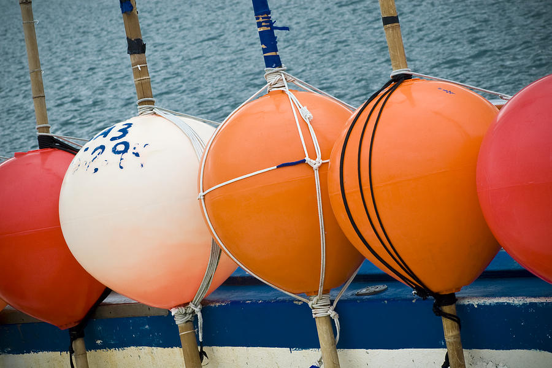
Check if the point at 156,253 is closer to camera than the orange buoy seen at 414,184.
nope
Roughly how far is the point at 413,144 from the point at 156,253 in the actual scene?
approx. 0.53 m
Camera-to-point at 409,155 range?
approx. 1.42 m
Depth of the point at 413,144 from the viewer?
approx. 1.42 m
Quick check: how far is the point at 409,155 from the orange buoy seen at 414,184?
approx. 0.05 m
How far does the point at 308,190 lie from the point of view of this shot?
approx. 1.53 m
